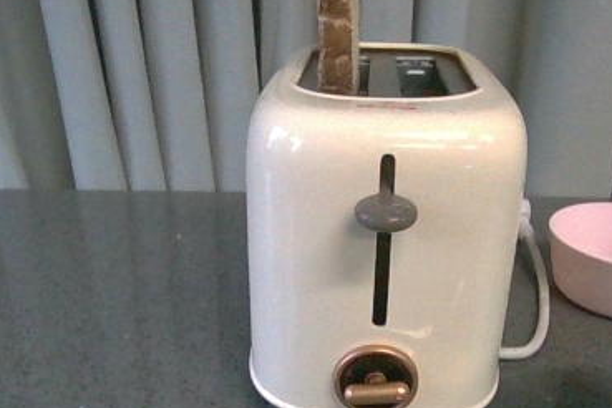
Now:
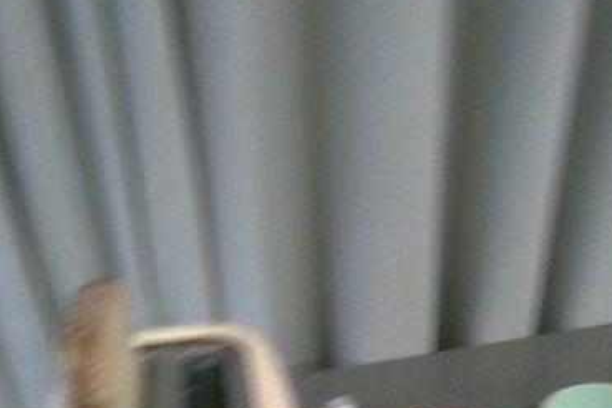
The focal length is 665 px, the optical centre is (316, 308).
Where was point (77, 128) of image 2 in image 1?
out of view
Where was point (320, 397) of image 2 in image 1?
hidden
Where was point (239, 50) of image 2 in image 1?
out of view
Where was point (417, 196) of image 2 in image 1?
out of view
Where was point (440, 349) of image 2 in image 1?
out of view
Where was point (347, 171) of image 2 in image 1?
out of view
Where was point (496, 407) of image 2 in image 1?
out of view
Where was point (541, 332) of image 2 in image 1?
out of view
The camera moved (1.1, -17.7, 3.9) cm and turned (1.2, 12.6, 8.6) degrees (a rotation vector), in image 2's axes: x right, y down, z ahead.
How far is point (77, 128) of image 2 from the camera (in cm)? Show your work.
In image 1: out of view, so can't triangulate
Depth by eye ~ 47.7 cm
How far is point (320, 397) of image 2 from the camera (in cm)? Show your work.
In image 1: hidden, so can't triangulate
Depth by eye ~ 61.0 cm
